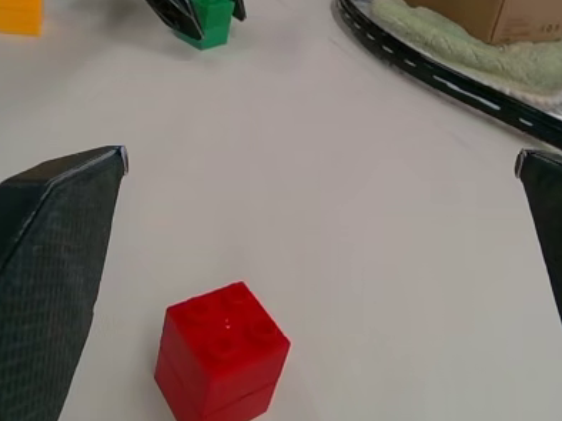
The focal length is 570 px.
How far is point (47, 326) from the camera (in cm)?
6.8
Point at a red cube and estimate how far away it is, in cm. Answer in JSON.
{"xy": [224, 351], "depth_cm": 16.5}
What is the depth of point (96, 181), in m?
0.09
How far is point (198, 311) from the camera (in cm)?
17.6
